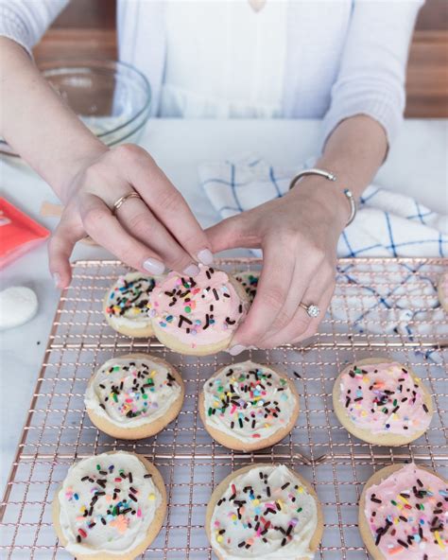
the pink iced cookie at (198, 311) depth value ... 23.9 inches.
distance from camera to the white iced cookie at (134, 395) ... 23.2 inches.
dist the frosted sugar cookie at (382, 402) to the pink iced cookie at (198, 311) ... 5.7 inches.
